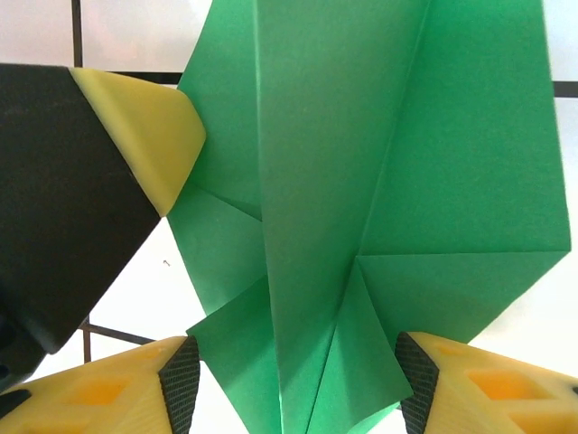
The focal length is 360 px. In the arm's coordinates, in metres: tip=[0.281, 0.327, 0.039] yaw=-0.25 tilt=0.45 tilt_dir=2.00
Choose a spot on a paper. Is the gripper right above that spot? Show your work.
Paper: pixel (382, 151)
Going straight down, the gripper lands at: (301, 344)
Error right in the image ~ 0.021 m
Error up in the image ~ 0.052 m
Image right, in the arm's axes = (cos(yaw), sin(yaw)) = (cos(-0.25), sin(-0.25)) = (0.969, -0.247)
Image up, in the arm's axes = (-sin(yaw), cos(yaw)) = (0.247, 0.969)
Move = error right * image right + error up * image up = 0.021 * (0.969, -0.247) + 0.052 * (0.247, 0.969) = (0.033, 0.045) m
New position = tip + move = (0.281, 0.327) + (0.033, 0.045) = (0.314, 0.372) m
Length of the move = sqrt(0.033**2 + 0.045**2) = 0.056 m
Lined up (within 0.02 m)? 0.056 >= 0.02, so no
